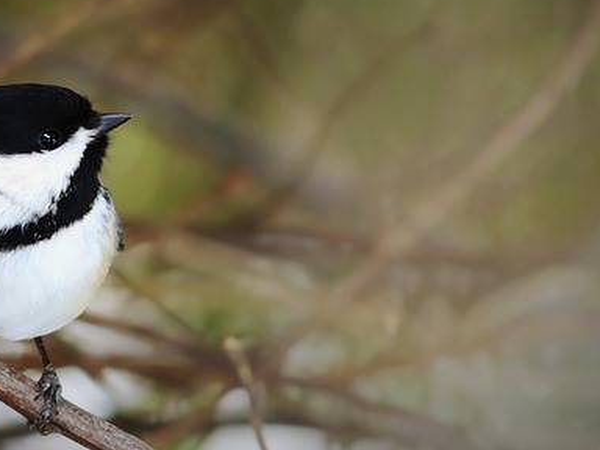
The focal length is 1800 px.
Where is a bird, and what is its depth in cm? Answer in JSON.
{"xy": [3, 217], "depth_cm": 43.4}
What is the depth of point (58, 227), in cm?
43.8
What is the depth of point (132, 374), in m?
0.645
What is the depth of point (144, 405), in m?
0.645
